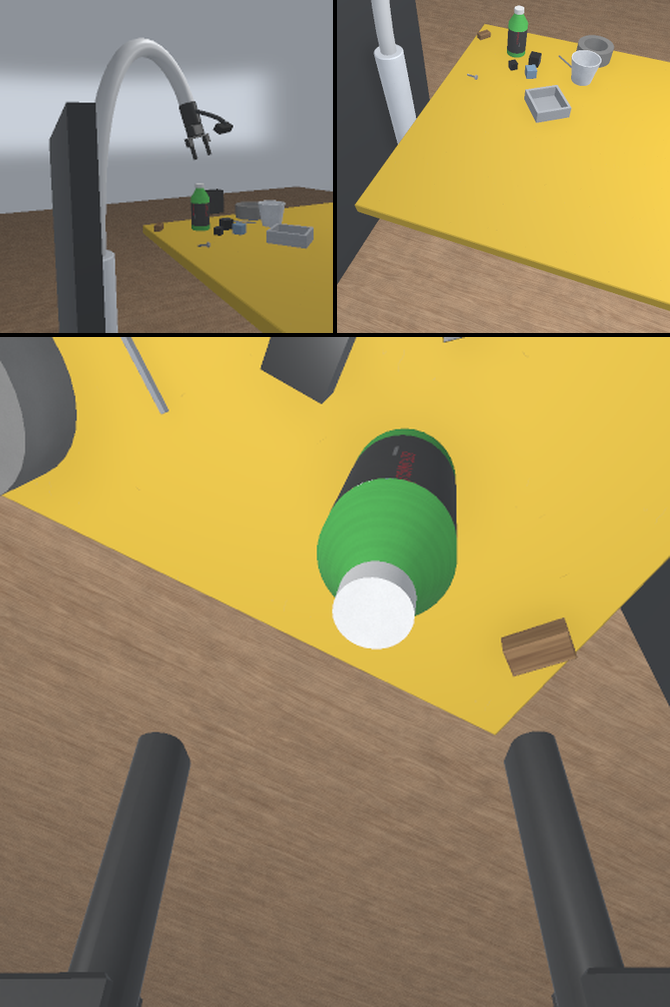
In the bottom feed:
How far in front of the tool tip does the bottle seen at (390, 538) sit along the gripper's pointing direction, ignoring sideways offset? (Unit: centimetres) Number only. Answer: 11.0
Would the tool's pointing direction hit within 4 cm of the block seen at (307, 362)? Yes or no? Answer: Yes.
Estimate how far from the lens the roll of tape seen at (17, 418) is. (Unit: centimetres) Number only. Answer: 27.1
Along the approach axis only, how far from the fingertips to the block seen at (307, 362)? (Unit: centimetres) Number only. Answer: 21.5
The bottle seen at (390, 538) sideways from the fingers: how far? (Unit: centimetres) Answer: 1.6 to the right
